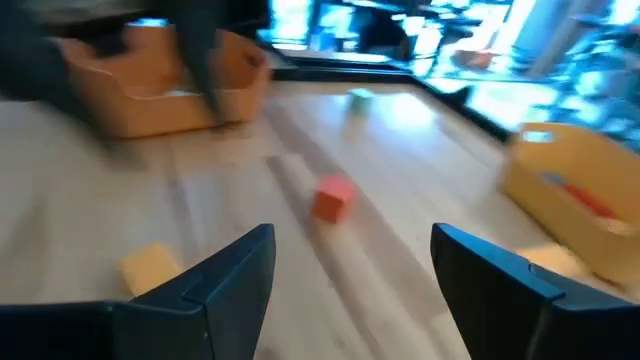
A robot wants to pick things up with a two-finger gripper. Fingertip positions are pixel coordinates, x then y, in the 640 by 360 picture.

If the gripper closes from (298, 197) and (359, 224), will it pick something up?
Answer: Yes

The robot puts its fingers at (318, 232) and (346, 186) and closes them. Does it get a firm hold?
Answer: Yes

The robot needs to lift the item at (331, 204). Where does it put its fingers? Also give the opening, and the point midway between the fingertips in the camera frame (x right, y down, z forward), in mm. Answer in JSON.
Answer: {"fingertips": [[307, 196], [356, 216]], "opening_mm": 52, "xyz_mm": [5, 24, 314]}

